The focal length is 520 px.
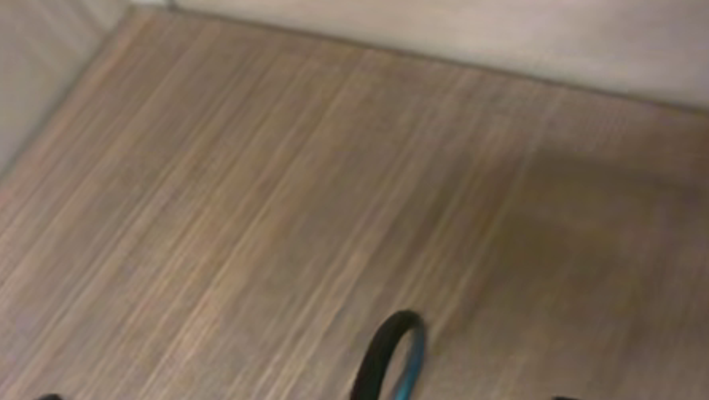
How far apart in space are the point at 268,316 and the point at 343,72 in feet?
0.431

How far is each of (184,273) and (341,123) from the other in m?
0.104

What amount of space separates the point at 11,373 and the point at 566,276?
255 millimetres

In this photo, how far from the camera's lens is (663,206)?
7.66 inches

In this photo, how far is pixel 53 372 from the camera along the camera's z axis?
229mm

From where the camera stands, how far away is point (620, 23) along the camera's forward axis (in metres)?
0.199

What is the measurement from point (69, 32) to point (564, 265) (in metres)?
0.320

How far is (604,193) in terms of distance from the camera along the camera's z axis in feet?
0.666

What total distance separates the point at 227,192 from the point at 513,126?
136 millimetres

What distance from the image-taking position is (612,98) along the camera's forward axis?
8.74 inches

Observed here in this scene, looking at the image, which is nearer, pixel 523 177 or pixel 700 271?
pixel 700 271

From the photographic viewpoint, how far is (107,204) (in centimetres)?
27.2

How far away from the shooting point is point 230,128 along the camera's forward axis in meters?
0.274

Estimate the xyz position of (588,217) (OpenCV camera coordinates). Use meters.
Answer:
(0.087, 0.007, 0.200)

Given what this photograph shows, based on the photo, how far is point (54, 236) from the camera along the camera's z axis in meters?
0.271

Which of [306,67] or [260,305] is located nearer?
[260,305]

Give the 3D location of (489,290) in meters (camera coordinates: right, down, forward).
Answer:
(0.050, 0.034, 0.196)

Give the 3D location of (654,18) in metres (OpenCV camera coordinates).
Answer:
(0.104, -0.063, 0.191)

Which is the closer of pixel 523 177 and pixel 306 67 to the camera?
pixel 523 177

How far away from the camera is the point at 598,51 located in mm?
213

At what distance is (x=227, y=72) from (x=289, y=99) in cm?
5.0

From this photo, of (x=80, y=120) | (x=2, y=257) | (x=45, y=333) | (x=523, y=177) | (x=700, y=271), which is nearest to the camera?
(x=700, y=271)

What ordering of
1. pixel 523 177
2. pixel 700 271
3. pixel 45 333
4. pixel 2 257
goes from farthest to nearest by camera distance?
1. pixel 2 257
2. pixel 45 333
3. pixel 523 177
4. pixel 700 271
